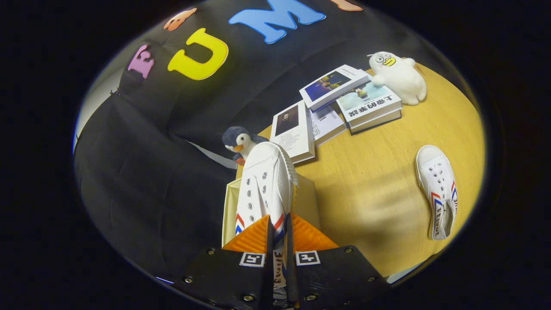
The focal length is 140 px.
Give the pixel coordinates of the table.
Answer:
(370, 193)

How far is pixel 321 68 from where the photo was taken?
520mm

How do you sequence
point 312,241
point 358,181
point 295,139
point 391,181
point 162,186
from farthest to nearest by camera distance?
point 162,186 → point 295,139 → point 358,181 → point 391,181 → point 312,241

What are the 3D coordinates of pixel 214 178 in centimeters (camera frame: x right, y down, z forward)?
(-47.6, 14.6, 94.4)

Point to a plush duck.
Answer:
(398, 77)

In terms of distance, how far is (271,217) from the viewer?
5.04 inches

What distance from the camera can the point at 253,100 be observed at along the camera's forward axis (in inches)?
27.60

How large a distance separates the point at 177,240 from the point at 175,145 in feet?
2.375

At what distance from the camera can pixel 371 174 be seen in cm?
29.2

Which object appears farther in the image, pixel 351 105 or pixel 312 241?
pixel 351 105

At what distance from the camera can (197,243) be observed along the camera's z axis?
60.6 centimetres

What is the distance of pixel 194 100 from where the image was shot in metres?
0.649

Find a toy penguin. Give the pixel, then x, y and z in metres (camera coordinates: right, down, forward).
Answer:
(239,141), at (-0.138, -0.074, 0.469)

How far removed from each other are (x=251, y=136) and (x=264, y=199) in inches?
15.96

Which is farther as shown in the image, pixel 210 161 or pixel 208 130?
pixel 210 161

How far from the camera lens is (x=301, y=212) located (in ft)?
0.880

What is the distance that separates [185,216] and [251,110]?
0.835 m

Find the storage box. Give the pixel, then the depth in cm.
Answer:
[306,202], 30.9 cm

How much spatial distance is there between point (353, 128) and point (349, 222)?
0.279 m

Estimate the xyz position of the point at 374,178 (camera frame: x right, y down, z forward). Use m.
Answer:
(0.228, 0.048, 0.282)

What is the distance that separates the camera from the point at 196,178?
0.836 meters
